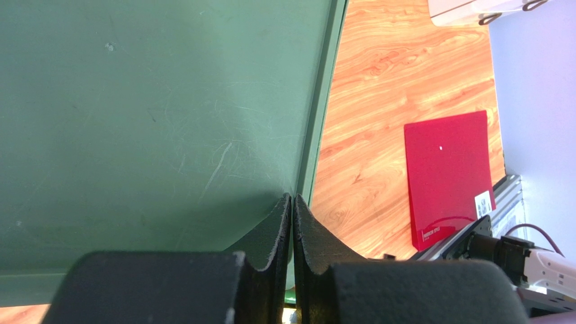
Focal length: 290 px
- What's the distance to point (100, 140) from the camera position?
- Approx. 10.9 centimetres.
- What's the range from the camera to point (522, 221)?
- Approx. 82.4 centimetres.
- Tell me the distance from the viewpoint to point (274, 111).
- Approx. 14.6 centimetres.
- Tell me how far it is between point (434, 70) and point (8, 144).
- Approx. 63.6 centimetres.
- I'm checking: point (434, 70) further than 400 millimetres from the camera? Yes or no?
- Yes.
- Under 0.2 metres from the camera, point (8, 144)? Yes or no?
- Yes.
